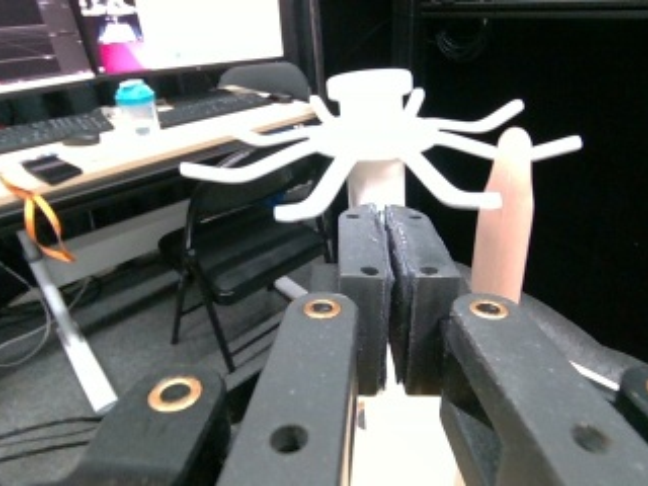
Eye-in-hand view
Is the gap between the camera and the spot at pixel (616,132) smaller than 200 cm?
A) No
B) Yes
B)

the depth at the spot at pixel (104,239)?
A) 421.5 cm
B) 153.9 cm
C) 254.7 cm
B)

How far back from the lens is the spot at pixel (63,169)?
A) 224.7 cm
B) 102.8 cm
B)

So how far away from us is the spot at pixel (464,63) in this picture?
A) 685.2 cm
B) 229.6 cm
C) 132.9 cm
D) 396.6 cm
C)

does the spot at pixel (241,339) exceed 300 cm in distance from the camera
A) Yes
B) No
B)

